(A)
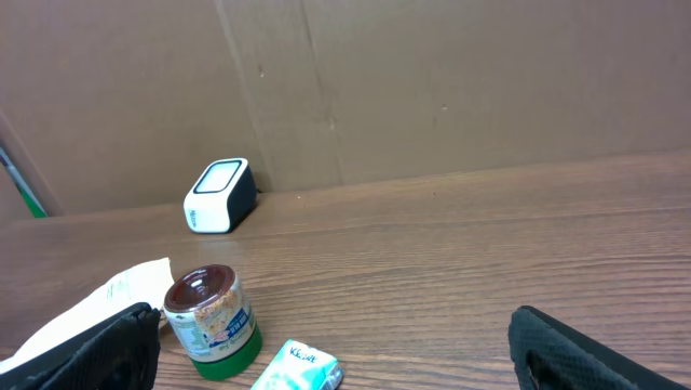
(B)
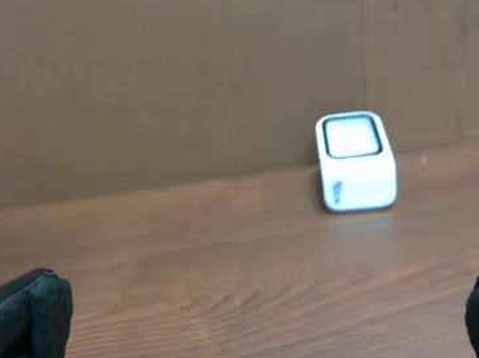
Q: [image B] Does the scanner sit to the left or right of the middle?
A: Right
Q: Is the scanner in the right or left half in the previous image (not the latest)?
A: Left
